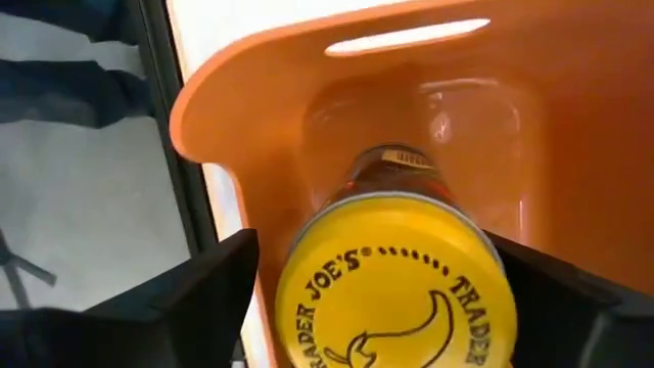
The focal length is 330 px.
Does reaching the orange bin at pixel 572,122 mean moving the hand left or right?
Looks like right.
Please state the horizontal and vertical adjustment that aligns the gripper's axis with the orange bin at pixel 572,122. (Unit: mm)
Go 85 mm to the right and 33 mm up.
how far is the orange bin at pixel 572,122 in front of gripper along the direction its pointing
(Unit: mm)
That'd be 36 mm.
